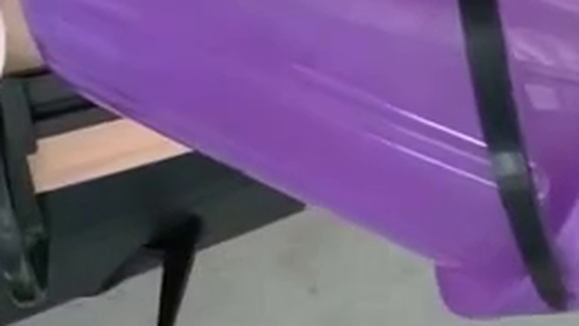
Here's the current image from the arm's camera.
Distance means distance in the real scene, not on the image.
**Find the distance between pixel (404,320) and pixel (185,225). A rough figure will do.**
about 3 feet

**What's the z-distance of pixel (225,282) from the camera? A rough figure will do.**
about 4 feet

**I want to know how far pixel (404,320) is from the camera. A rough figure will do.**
about 5 feet

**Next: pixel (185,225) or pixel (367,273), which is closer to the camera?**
pixel (185,225)

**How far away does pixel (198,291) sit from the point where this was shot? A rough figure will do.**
about 4 feet

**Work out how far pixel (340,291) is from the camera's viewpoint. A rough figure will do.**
about 5 feet

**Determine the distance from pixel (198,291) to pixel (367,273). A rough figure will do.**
about 1 foot

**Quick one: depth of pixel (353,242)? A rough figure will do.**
about 4 feet

